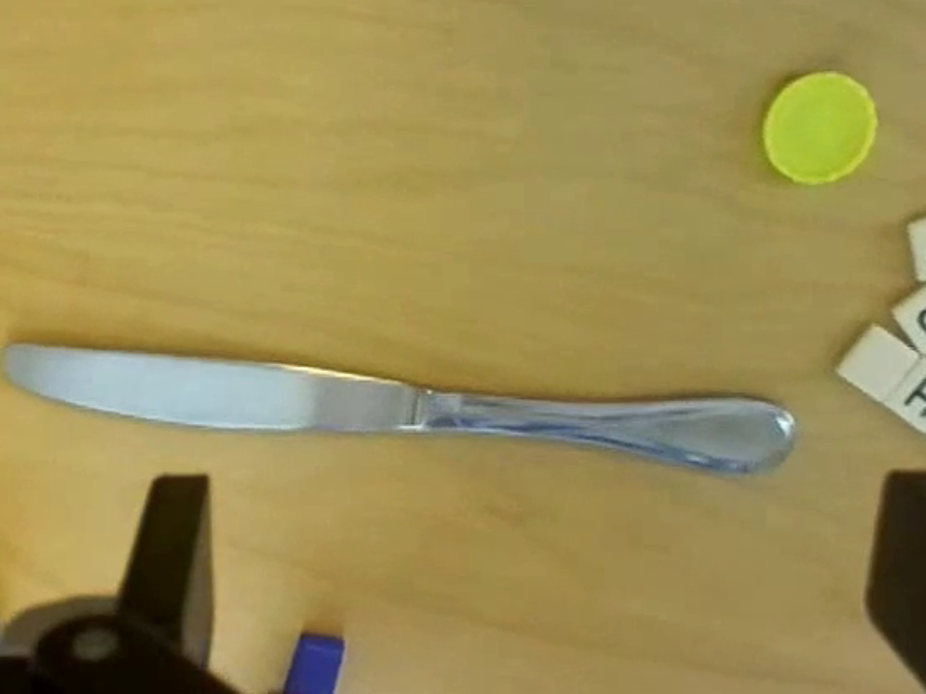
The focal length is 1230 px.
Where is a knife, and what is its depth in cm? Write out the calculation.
Location: (325, 400)
Edge pixels: (9, 381), (795, 440)
Apparent size = √((795 − 9)² + (440 − 381)²) = 788 px
True size ≈ 24.9 cm
Depth = focal length × true size / apparent size = 1230 × 24.9 / 788 = 38.9 cm
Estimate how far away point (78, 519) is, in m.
0.409
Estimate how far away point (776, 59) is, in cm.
36.0
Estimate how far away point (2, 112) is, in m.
0.369
